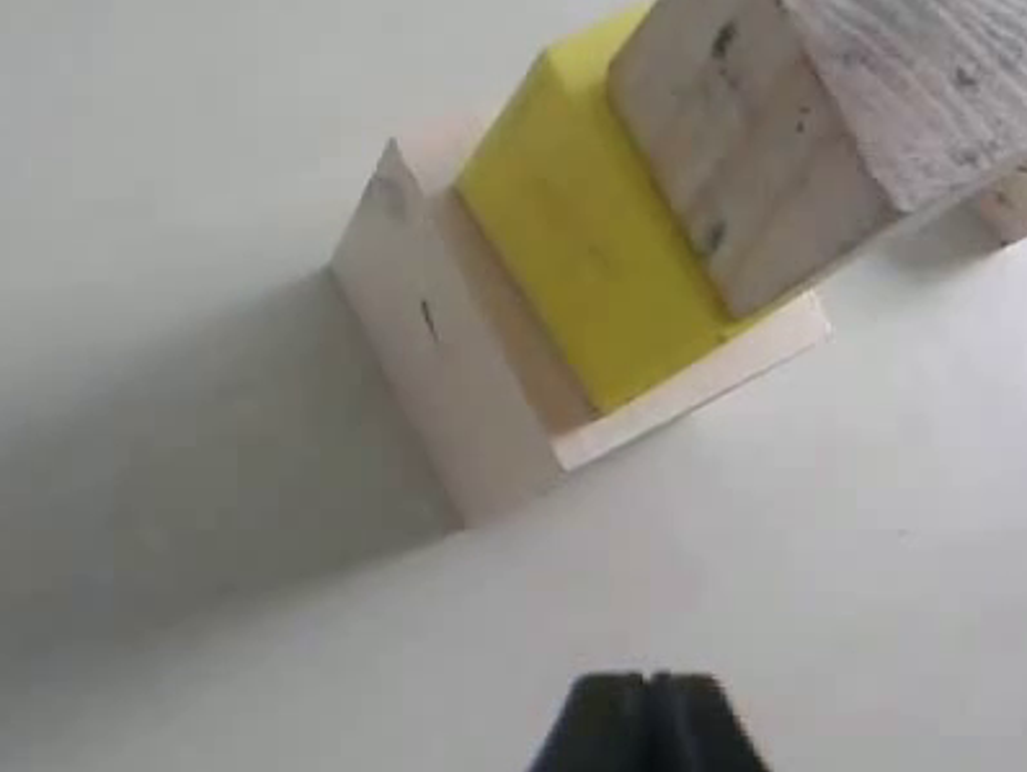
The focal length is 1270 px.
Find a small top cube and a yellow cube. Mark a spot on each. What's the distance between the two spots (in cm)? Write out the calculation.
Small top cube: pixel (860, 55), depth: about 17.6 cm
Yellow cube: pixel (556, 184), depth: about 23.6 cm
Offset in the image plane: about 4.7 cm
Depth offset = 23.6 - 17.6 = 6.0 cm
Distance = sqrt(offset in the image plane^2 + depth offset^2) = sqrt(4.7^2 + 6.0^2) = 7.6 cm
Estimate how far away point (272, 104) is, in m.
0.343
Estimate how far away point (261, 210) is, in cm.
33.4
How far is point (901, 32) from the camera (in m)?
0.180
